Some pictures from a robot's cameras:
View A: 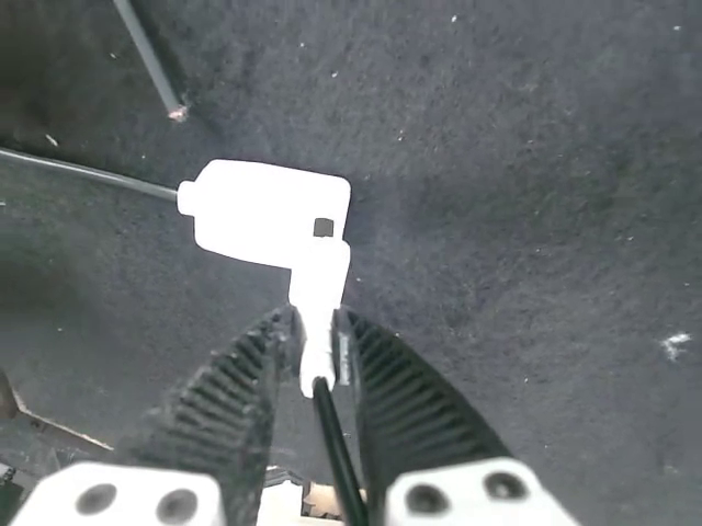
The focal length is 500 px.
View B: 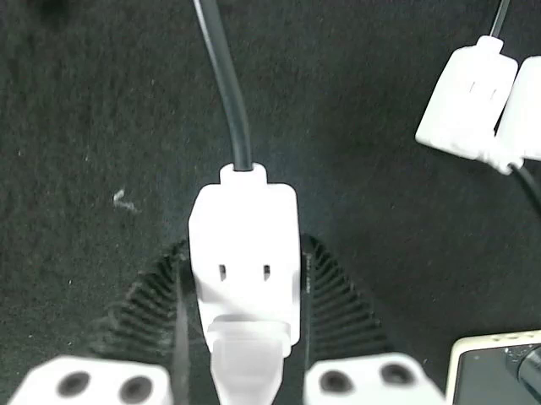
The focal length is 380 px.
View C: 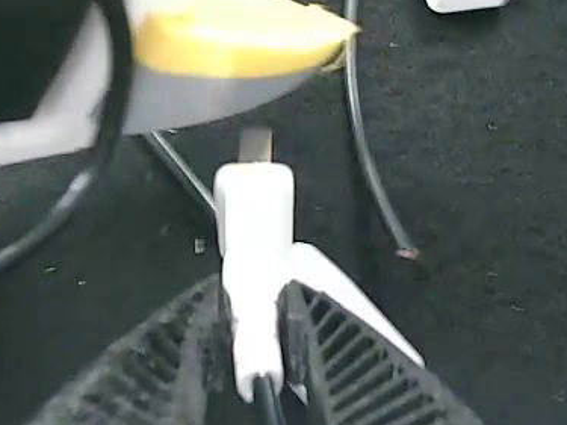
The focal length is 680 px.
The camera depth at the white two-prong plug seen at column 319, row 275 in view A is 0.14 m.
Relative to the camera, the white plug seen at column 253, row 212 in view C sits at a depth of 0.12 m.
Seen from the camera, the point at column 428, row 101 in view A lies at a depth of 0.16 m.
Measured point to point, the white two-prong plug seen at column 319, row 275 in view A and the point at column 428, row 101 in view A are 0.07 m apart.
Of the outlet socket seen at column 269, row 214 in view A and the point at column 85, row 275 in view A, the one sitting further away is the point at column 85, row 275 in view A.
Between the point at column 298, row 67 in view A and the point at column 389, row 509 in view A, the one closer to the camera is the point at column 389, row 509 in view A.
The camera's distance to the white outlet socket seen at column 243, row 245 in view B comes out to 0.11 m.
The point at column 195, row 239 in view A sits 0.19 m from the camera.
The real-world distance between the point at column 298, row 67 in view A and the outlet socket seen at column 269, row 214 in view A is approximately 0.05 m.
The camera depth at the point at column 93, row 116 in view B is 0.19 m.
